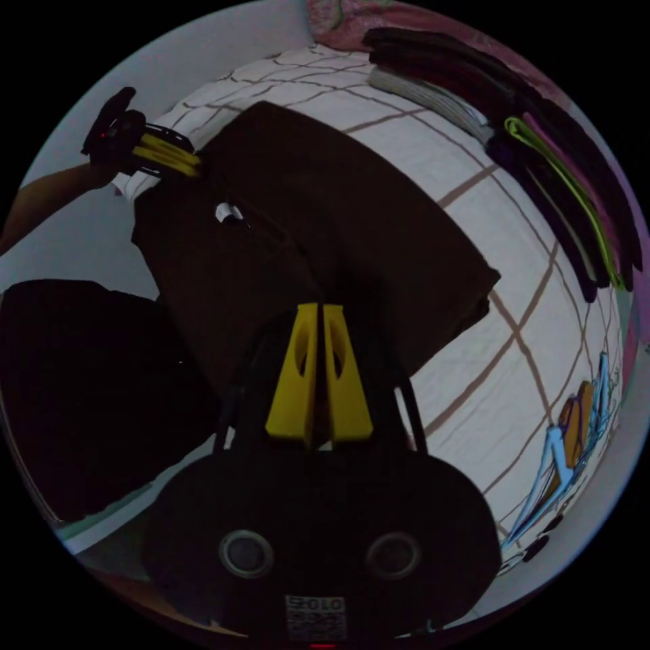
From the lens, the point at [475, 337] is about 256 millimetres away.
